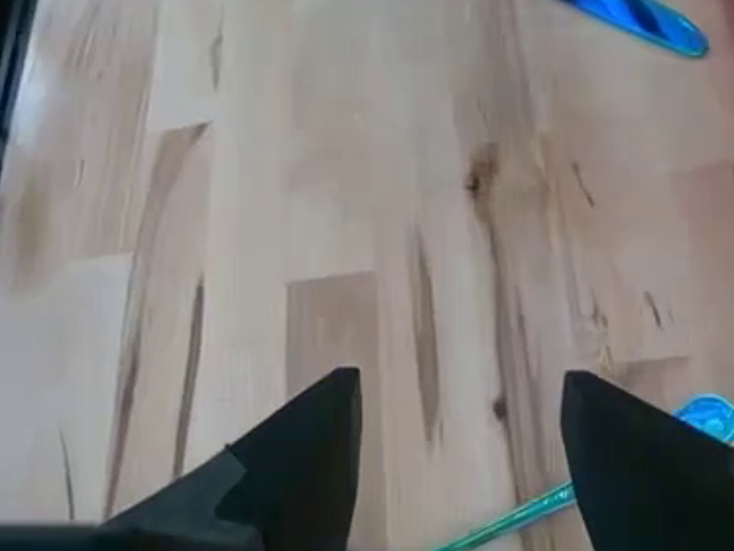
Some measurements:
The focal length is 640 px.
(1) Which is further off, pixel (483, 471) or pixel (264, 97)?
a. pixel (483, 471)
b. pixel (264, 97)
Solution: b. pixel (264, 97)
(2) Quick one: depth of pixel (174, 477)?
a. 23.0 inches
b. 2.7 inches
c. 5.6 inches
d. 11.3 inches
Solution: d. 11.3 inches
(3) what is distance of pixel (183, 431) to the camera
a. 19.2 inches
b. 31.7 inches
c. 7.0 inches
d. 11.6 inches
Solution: d. 11.6 inches
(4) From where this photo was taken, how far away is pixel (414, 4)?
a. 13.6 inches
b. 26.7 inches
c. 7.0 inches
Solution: a. 13.6 inches
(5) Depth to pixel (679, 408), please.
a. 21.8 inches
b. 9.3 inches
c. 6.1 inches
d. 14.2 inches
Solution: b. 9.3 inches
